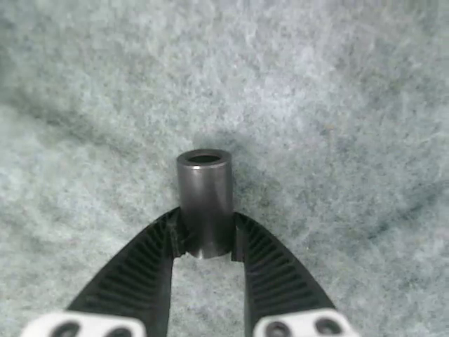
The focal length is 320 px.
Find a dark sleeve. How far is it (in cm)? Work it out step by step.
Position in the image: (203, 201)
Edges: (203, 149), (211, 257)
Apparent size = √((211 - 203)² + (257 - 149)²) = 108 px
Physical size ≈ 3.8 cm
Distance from the camera = focal length × physical size / apparent size = 320 × 3.8 / 108 = 11.3 cm
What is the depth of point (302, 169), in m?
0.121
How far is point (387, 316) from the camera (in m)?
0.139
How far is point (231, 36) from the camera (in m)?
0.108
